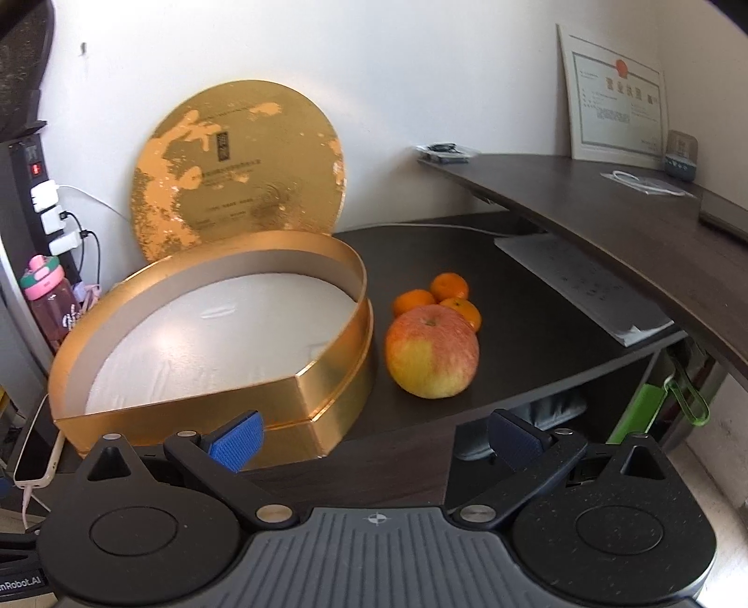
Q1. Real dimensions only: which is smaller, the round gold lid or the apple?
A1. The apple.

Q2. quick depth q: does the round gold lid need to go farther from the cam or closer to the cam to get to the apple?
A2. Closer.

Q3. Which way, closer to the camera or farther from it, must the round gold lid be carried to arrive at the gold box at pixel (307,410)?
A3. Closer.

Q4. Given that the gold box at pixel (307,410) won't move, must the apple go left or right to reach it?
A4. Left.

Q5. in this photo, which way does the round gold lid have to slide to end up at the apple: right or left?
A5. Right.

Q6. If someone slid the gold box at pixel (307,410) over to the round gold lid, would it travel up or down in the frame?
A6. Up.

